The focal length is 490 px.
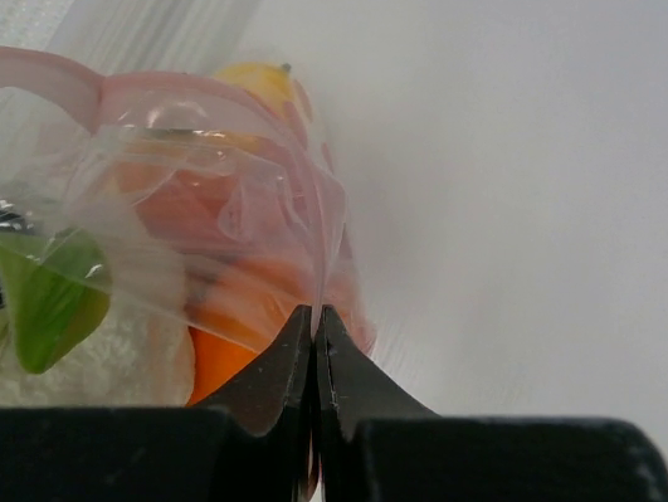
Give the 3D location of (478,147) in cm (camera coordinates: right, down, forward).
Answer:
(12.2, -8.7, 41.7)

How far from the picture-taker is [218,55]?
0.390 metres

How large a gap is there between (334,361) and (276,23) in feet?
1.202

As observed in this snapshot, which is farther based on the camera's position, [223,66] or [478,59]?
[478,59]

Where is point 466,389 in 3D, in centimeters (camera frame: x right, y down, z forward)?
(10.7, 11.2, 39.9)

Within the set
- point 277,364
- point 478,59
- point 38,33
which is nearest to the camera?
point 277,364

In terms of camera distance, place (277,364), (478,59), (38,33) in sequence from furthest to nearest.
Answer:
(478,59)
(38,33)
(277,364)

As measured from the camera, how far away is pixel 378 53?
1.345 ft

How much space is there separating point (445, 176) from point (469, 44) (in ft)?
0.392

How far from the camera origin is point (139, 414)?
3.4 centimetres

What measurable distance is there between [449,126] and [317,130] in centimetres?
11.3

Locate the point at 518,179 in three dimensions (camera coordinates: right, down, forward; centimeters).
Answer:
(15.7, -6.1, 42.0)

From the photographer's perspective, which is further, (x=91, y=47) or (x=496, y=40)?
(x=496, y=40)

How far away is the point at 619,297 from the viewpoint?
426 mm

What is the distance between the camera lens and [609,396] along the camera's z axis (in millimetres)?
417

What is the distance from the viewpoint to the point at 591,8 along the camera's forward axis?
445mm

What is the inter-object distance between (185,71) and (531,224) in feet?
1.019

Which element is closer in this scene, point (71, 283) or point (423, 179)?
point (71, 283)

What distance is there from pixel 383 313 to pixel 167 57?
0.869ft

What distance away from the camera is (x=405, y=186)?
1.328 feet

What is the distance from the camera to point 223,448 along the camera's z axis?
3.5 cm

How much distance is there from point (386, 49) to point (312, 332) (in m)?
0.347

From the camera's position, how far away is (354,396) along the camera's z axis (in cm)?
8.3
